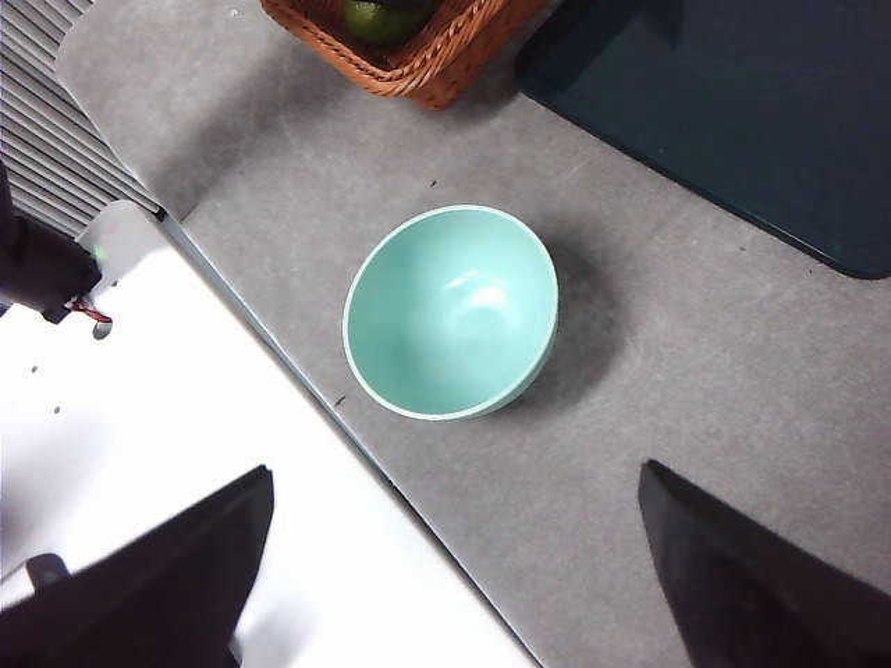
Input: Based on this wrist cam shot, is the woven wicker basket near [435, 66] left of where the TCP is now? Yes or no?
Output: yes
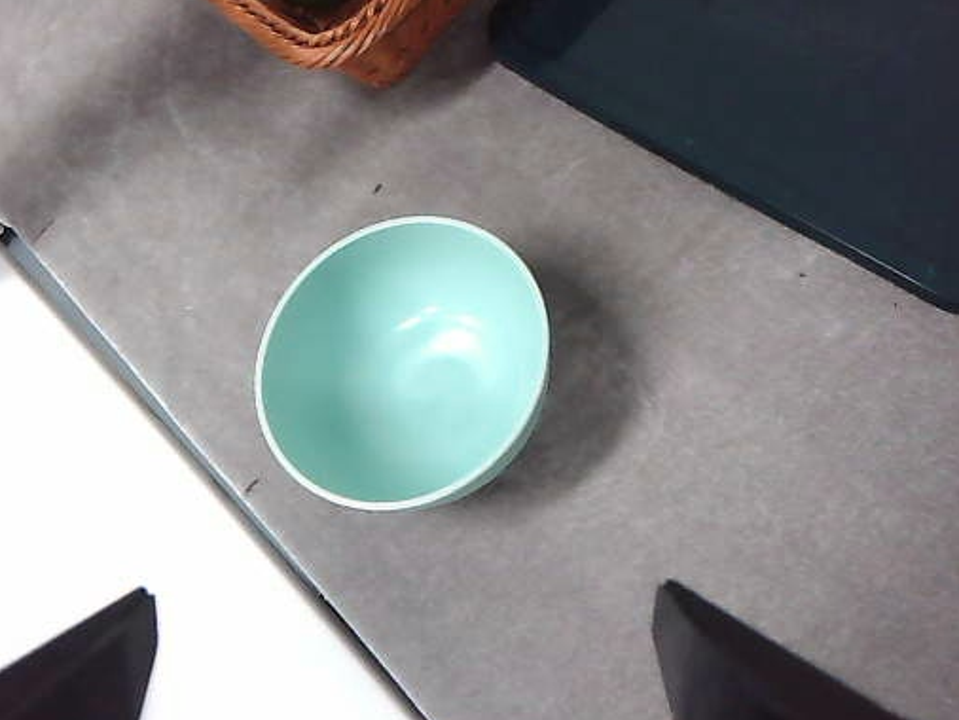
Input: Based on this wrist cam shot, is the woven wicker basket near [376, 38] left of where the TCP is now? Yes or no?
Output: yes
